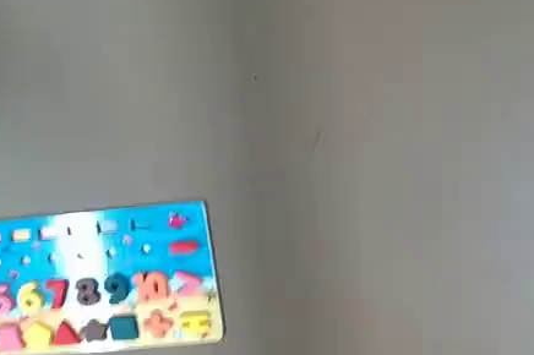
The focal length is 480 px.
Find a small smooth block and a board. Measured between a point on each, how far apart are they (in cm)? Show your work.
Small smooth block: at (124, 328), depth ≈ 60.3 cm
Board: at (121, 277), depth ≈ 59.2 cm
Offset across the image ≈ 6.8 cm
Depth offset = 60.3 - 59.2 = 1.1 cm
Straight-line distance = sqrt(offset across the image^2 + depth offset^2) = sqrt(6.8^2 + 1.1^2) = 6.9 cm
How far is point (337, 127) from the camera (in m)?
0.554
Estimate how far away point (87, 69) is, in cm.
55.5
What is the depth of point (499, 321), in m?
0.582
